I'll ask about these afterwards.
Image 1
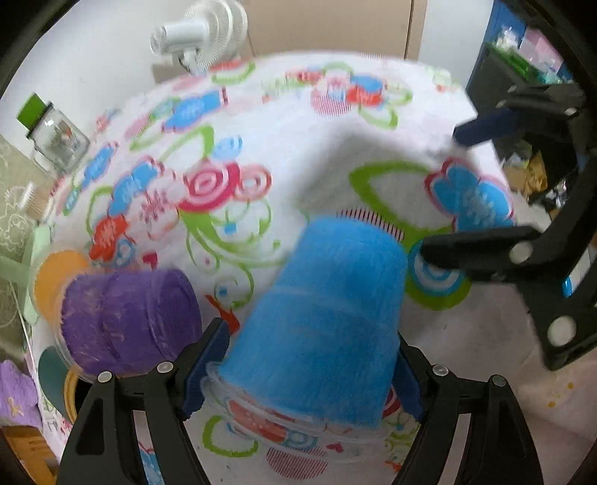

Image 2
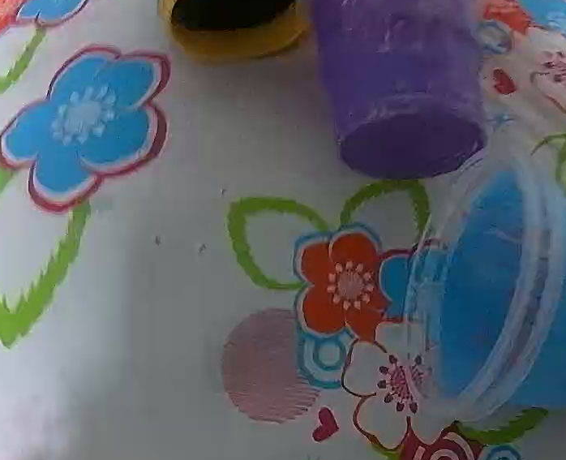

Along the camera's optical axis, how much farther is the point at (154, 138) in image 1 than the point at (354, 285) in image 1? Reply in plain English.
About 12.3 centimeters further away.
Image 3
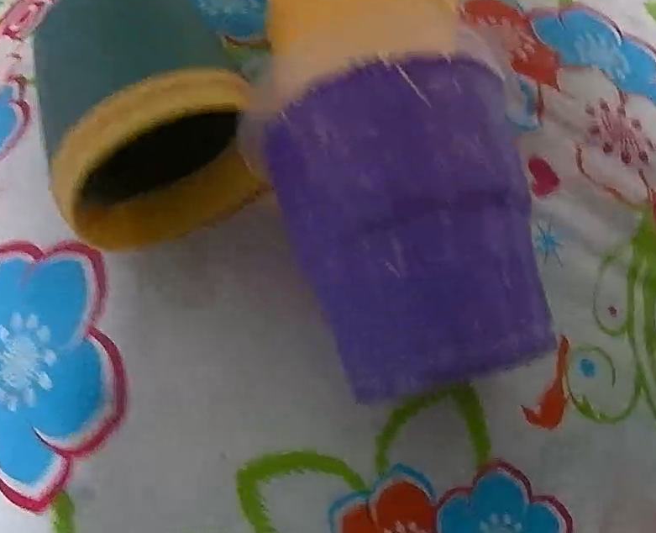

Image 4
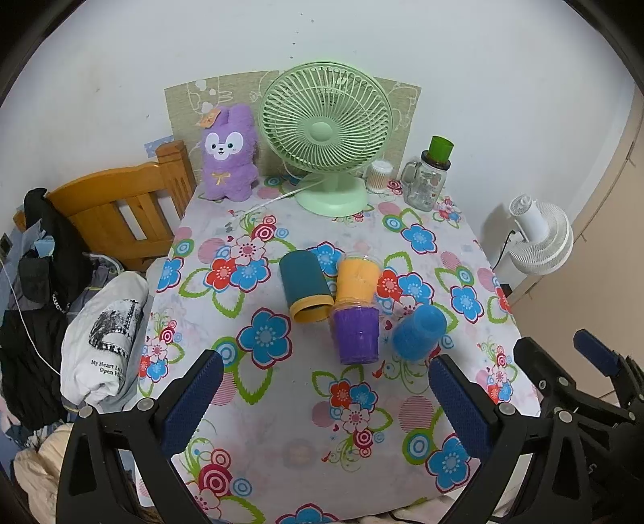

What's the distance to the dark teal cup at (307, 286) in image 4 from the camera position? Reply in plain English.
Looks like 35.6 centimeters.
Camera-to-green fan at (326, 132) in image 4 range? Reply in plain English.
Estimated at 32.8 centimeters.
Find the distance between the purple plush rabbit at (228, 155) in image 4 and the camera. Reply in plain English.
45.5 centimeters.
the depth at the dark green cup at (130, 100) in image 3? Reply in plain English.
Around 12.4 centimeters.
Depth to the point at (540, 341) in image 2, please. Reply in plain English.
It's about 10.4 centimeters away.
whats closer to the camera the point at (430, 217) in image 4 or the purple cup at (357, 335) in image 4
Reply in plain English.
The purple cup at (357, 335) in image 4 sits closer.
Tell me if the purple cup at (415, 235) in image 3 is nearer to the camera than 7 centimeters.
No.
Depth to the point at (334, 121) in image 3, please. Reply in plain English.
The camera is 11.0 centimeters from the point at (334, 121) in image 3.
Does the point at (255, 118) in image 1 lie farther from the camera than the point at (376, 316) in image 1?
Yes.
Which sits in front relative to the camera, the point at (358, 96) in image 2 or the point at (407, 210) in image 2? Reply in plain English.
That's the point at (358, 96) in image 2.
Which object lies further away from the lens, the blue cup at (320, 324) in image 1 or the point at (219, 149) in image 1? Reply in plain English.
Looks like the point at (219, 149) in image 1.
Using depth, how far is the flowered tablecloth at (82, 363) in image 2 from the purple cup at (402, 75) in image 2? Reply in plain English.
Looks like 14.2 centimeters.
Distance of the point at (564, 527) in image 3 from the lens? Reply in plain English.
It's about 12.7 centimeters away.
